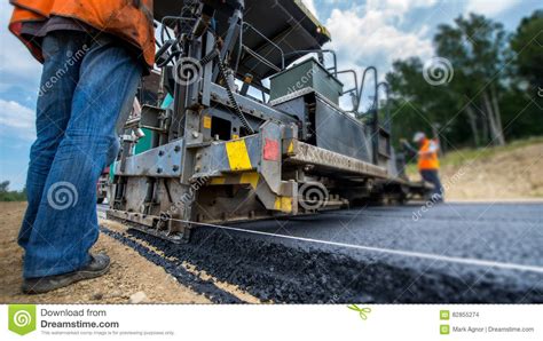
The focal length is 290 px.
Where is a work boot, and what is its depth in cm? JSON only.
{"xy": [69, 277], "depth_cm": 99.2}
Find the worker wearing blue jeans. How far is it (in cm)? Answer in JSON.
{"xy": [73, 153], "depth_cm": 101.8}
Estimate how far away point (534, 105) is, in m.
0.762
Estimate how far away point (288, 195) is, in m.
1.183
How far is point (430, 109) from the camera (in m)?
0.942
